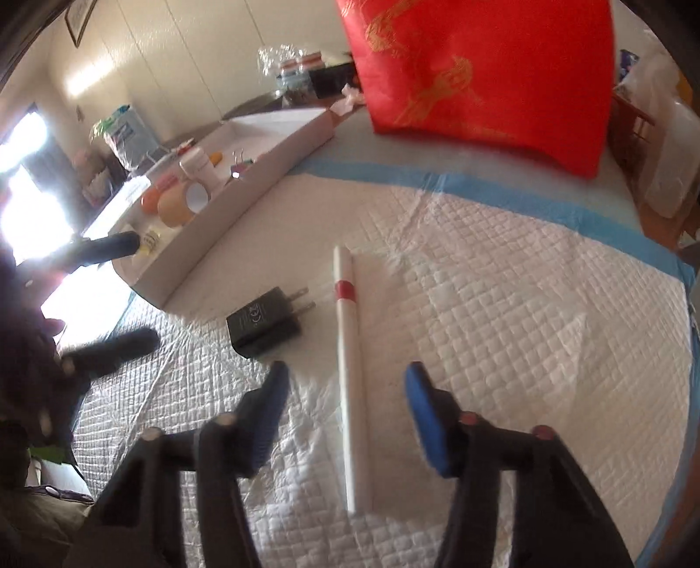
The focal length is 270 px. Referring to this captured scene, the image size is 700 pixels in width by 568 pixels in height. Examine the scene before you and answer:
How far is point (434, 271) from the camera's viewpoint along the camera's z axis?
0.16 meters

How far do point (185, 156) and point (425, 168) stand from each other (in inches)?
11.69

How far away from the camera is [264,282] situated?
0.640ft

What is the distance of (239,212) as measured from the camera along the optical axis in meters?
0.25

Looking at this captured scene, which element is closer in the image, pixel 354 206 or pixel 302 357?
pixel 302 357

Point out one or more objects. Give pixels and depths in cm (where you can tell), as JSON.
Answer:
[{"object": "black plug adapter", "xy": [266, 321], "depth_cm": 15.1}, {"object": "red band", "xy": [345, 291]}]

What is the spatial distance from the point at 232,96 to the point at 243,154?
0.77 metres

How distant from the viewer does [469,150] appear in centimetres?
23.1

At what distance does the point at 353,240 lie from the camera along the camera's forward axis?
195 mm

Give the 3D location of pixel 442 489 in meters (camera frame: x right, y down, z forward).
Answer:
(0.045, 0.093, 0.099)

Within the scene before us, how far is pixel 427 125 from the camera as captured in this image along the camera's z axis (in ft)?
0.73

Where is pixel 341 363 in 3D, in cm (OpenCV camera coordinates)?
(-0.4, 3.7, 14.4)

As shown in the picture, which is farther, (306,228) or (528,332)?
(306,228)

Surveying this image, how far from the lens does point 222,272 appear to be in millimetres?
214

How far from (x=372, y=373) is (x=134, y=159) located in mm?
1855

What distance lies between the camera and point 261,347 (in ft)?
0.52

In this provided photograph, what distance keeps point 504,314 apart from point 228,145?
493mm

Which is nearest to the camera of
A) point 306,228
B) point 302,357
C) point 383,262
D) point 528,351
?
point 528,351
